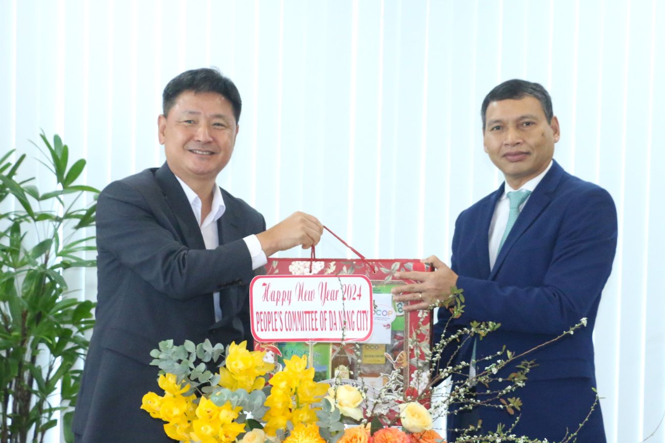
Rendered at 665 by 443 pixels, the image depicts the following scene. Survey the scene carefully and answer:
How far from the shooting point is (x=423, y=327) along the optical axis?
6.47 feet

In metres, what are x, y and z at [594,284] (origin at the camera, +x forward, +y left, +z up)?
(2.18, -0.67, -0.16)

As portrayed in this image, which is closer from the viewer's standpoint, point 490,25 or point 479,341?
point 479,341

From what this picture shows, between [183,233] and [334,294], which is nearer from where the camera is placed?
[334,294]

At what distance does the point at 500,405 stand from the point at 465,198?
1.80 m

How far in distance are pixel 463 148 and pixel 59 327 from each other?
5.83ft

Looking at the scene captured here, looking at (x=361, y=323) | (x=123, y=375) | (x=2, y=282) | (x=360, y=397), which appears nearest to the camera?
(x=360, y=397)

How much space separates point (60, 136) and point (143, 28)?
584 millimetres

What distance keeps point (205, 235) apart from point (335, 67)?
1645 millimetres

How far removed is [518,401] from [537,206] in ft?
3.06

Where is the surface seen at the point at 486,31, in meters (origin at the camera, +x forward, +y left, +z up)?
(3.67, -0.65, 0.80)

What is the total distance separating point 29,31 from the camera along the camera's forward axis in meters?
3.87

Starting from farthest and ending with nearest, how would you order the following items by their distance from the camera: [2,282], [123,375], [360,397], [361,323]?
[2,282], [123,375], [361,323], [360,397]

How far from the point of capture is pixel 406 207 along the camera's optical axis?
3699 millimetres

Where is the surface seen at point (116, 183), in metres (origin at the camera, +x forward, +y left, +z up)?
(2.20, 0.54, 0.09)

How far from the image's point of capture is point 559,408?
2120 millimetres

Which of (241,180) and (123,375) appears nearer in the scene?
(123,375)

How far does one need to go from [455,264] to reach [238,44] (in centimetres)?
178

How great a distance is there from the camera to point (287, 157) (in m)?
3.76

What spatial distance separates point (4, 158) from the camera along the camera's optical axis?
3456 mm

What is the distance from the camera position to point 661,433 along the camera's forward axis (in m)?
3.59

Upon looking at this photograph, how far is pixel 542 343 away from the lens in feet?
7.19

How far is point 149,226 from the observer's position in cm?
211
